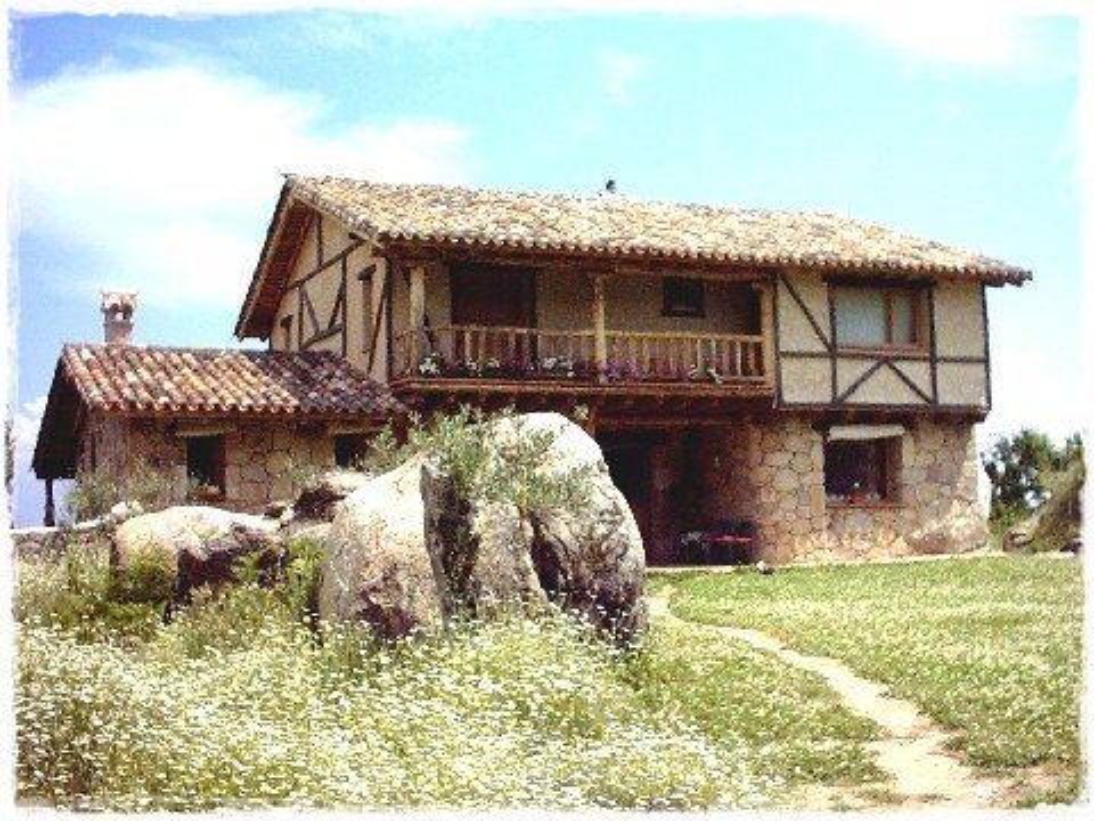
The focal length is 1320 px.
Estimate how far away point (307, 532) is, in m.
10.34
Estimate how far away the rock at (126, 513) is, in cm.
1319.5
